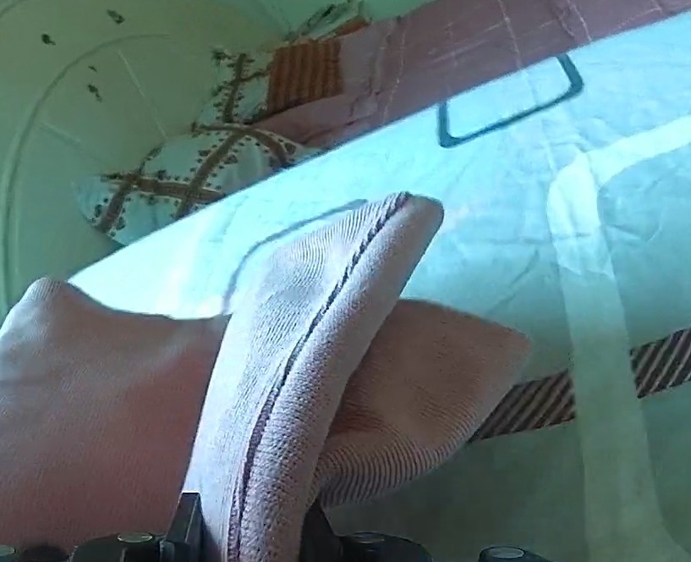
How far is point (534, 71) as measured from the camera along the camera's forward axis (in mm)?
423

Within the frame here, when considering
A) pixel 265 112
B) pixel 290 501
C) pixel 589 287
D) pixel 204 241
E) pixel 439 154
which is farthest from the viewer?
pixel 265 112

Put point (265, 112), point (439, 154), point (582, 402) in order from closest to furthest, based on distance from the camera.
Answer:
point (582, 402), point (439, 154), point (265, 112)

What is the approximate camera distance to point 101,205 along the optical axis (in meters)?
1.13

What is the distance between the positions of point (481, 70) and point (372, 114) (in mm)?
256

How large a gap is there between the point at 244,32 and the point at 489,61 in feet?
3.44

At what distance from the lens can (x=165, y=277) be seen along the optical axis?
502mm

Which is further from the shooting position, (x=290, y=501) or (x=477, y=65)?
(x=477, y=65)

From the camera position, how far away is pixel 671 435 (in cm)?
18.9

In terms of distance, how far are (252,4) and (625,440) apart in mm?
2293

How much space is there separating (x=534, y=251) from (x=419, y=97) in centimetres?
102.8

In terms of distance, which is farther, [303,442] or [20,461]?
[20,461]

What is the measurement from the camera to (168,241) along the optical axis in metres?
0.56

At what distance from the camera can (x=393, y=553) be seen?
86mm

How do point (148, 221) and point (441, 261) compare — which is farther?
point (148, 221)

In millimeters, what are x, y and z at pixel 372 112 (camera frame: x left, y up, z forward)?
(-64, 361, 1322)

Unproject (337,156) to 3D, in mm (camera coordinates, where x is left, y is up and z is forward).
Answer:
(5, 99, 496)

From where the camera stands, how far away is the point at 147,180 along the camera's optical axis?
1145 millimetres

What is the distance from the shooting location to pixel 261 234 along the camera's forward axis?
0.47m

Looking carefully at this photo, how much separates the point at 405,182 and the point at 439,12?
1.38 meters

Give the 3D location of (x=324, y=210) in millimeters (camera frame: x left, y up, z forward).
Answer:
(14, 49, 438)

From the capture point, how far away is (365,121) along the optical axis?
130.0 centimetres

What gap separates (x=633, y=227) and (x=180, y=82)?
144.8 cm
